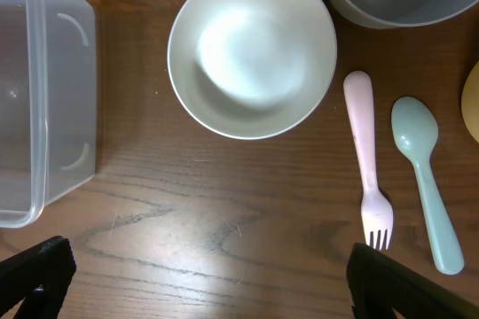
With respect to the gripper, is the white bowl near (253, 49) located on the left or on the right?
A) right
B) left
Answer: A
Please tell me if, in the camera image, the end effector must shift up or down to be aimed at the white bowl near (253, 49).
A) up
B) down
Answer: A
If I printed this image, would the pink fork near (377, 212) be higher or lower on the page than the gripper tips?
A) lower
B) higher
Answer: B
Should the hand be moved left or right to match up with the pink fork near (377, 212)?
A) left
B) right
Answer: B
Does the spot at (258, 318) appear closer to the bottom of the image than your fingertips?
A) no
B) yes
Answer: B
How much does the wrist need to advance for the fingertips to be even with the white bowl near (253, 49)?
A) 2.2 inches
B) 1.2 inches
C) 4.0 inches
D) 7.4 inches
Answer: D
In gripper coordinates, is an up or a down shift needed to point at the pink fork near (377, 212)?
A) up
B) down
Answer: B
